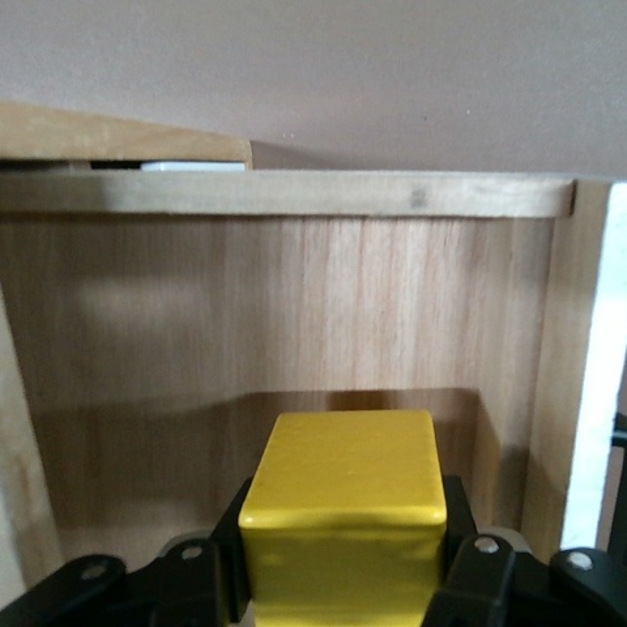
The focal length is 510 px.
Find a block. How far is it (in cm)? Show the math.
Pixel: (344, 521)
Opposite edges: (239, 518), (446, 518)
Size in pixels = 446 - 239 = 207 px
True size: about 5.0 cm
Depth = focal length * true size / size in pixels = 510 * 5.0 / 207 = 12.3 cm
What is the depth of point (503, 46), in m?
0.266
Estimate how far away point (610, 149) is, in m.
0.278
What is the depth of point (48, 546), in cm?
11.9
